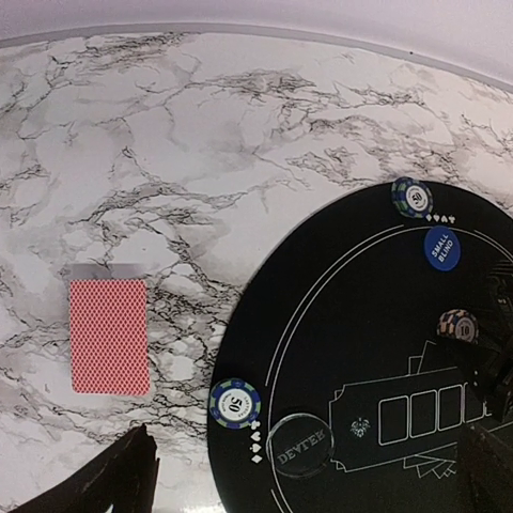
Prompt: Would a 6 cm advance of the TCP along its approach vector fall short of the pink card? Answer yes or no.
Response: yes

Prompt: What lateral offset do the fingertips have to make up to be aligned with the pink card (cm)?
Response: left 15.0 cm

